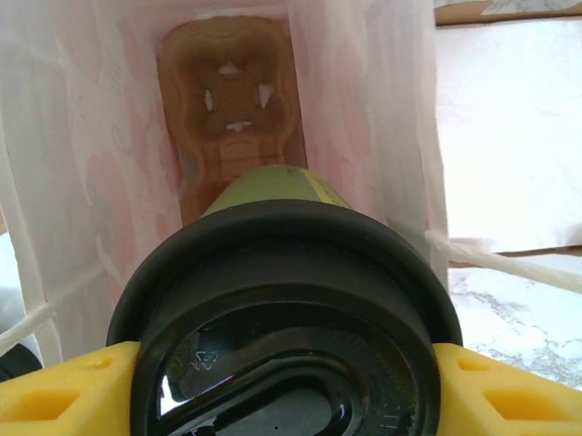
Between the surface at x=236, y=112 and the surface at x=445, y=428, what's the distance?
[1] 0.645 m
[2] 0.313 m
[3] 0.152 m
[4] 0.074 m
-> 2
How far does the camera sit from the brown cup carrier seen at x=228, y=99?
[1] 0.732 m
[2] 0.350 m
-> 2
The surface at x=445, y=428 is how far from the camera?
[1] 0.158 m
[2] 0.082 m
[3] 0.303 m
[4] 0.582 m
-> 2
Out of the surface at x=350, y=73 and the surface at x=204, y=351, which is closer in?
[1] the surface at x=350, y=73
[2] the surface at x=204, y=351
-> 2
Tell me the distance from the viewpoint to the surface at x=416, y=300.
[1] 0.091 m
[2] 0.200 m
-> 1
